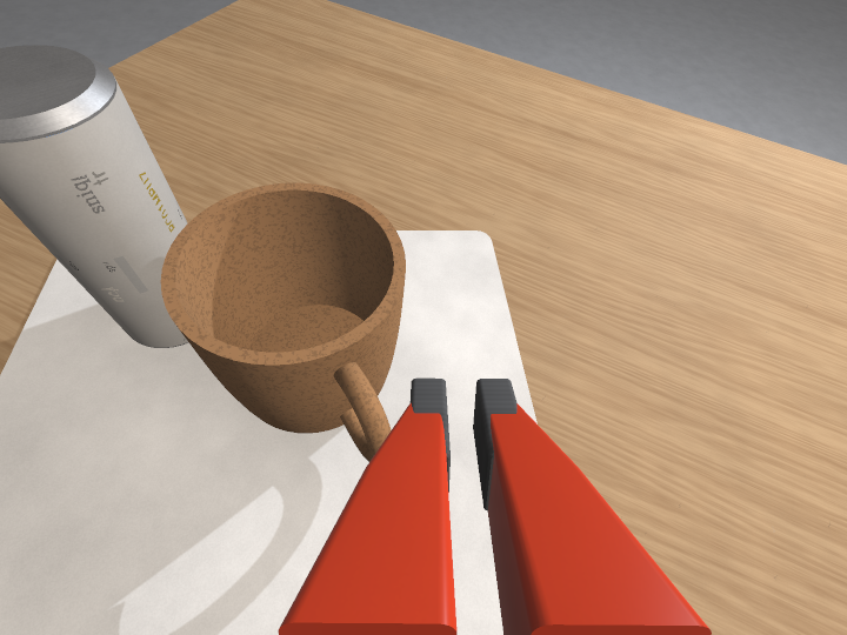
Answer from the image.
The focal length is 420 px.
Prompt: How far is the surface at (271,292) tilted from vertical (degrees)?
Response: 5

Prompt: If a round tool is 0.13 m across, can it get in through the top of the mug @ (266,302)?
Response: No

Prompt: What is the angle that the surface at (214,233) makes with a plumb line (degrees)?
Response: 0

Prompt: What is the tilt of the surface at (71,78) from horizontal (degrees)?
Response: 0

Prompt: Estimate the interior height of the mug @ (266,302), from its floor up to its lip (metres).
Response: 0.08

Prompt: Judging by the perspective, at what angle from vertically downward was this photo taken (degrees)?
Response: 34

